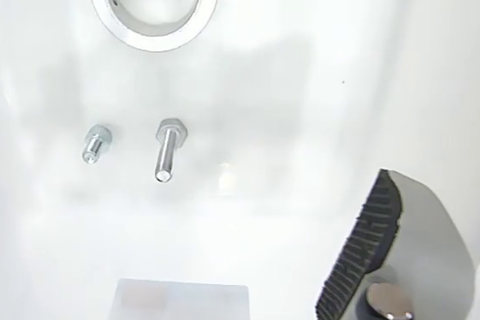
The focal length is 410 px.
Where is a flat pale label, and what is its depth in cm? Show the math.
Location: (180, 313)
Opposite edges: (111, 307), (249, 315)
Apparent size = √((249 - 111)² + (315 - 307)²) = 138 px
True size ≈ 6.0 cm
Distance from the camera = focal length · true size / apparent size = 410 · 6.0 / 138 = 17.8 cm
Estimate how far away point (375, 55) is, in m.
0.174
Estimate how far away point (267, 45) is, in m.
0.176
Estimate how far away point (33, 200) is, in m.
0.235
